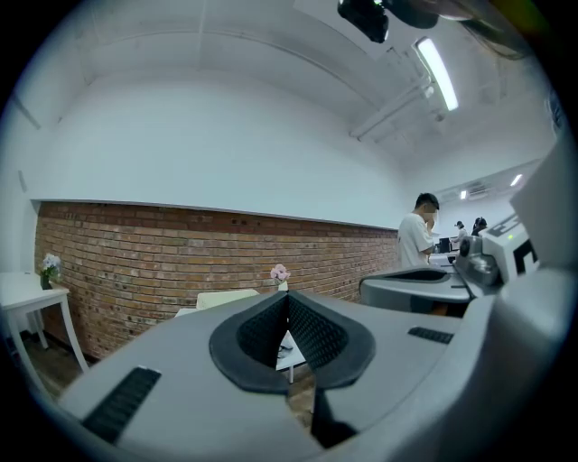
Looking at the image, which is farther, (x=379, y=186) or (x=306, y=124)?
(x=379, y=186)

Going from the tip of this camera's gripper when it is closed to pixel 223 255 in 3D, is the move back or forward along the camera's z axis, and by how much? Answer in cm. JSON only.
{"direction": "forward", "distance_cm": 79.5}

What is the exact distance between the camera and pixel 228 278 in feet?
2.930

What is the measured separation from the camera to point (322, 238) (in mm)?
1300

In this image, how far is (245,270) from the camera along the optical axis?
3.125 feet

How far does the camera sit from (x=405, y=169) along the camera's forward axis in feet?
8.706

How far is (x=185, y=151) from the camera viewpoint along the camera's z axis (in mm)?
743

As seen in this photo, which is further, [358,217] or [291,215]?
[358,217]

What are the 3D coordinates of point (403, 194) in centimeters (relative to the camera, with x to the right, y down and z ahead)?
(238.5, -69.3, 223.9)

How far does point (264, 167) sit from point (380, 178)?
1.892 meters

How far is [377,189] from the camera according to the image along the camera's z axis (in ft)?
5.644

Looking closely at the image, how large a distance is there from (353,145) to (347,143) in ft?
0.475

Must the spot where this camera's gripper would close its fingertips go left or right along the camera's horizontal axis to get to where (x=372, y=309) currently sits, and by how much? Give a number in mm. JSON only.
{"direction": "right", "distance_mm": 44}

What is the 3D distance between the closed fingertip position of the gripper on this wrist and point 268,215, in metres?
0.891

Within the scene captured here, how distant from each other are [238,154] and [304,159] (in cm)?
59.8

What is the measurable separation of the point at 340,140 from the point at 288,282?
5.898ft

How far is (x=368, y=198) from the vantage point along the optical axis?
1.565 m

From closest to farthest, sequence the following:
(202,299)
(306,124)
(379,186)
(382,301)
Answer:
(382,301) → (202,299) → (306,124) → (379,186)

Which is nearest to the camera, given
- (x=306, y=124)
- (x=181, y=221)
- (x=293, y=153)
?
(x=181, y=221)

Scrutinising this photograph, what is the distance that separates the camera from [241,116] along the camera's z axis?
961mm

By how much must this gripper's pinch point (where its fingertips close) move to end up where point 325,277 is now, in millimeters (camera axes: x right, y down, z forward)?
(369, 424, 1135)

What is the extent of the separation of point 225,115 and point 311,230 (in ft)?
4.182

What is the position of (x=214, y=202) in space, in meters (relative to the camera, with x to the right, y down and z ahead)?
(-0.459, -0.164, 0.801)

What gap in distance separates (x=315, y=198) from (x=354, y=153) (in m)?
1.095

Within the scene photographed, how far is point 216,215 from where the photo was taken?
92.3 centimetres

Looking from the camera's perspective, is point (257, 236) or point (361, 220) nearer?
point (257, 236)

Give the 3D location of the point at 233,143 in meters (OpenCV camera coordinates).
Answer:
(-0.406, -0.655, 0.904)
